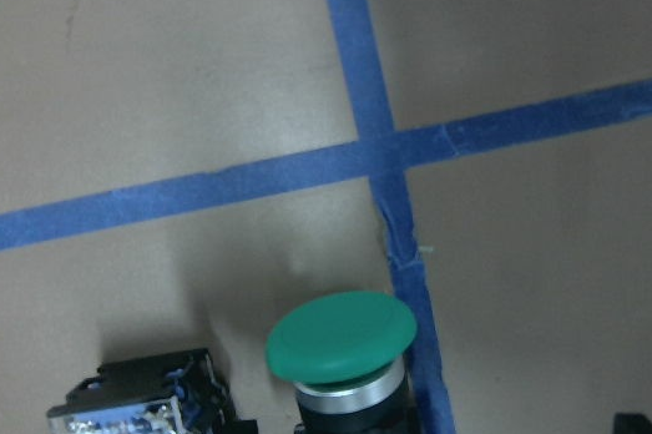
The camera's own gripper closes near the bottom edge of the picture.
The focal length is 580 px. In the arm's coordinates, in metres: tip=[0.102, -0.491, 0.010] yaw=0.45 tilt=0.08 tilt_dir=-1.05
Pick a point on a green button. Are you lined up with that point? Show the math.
Green button: pixel (337, 338)
Spot straight below the gripper: (430, 430)
Offset right in the picture ≈ -0.024 m
Offset up in the picture ≈ 0.031 m
Picture right, in the arm's axes = (cos(yaw), sin(yaw)) = (cos(0.45), sin(0.45)) = (0.900, 0.435)
Picture up, in the arm's axes = (-sin(yaw), cos(yaw)) = (-0.435, 0.900)
Move = offset right × picture right + offset up × picture up = -0.024 × (0.900, 0.435) + 0.031 × (-0.435, 0.900) = (-0.035, 0.017) m
New position = tip + move = (0.102, -0.491) + (-0.035, 0.017) = (0.067, -0.474) m
Distance to move = √((-0.035)² + 0.017²) = 0.039 m
Lined up (within 0.02 m)? 0.039 ≥ 0.02, so no
